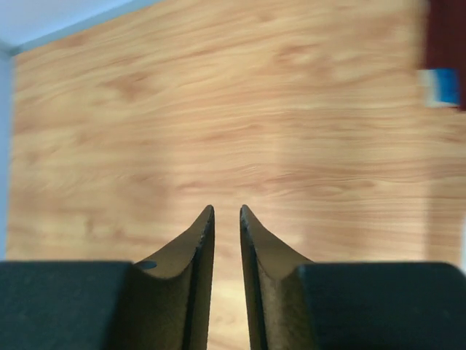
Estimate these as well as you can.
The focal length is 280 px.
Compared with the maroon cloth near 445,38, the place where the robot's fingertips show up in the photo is lower.
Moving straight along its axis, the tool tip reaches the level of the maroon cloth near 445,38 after 9 inches.
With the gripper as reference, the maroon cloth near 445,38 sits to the right.
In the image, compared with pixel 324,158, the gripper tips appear lower.
